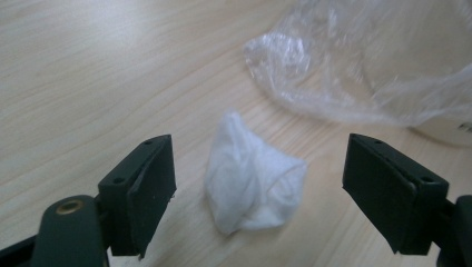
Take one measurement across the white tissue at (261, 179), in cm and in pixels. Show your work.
True size ≈ 5.6 cm
Endpoints: (208, 167), (302, 188)
Size in pixels = √((302 − 208)² + (188 − 167)²) = 96 px
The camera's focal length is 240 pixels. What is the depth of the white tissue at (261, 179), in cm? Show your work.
Distance = focal length × true size / size in pixels = 240 × 5.6 / 96 = 14.0 cm
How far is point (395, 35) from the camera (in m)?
0.17
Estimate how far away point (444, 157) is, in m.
0.18
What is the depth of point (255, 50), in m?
0.18
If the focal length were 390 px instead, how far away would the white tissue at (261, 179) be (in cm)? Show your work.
Distance = focal length × true size / size in pixels = 390 × 5.6 / 96 = 22.8 cm
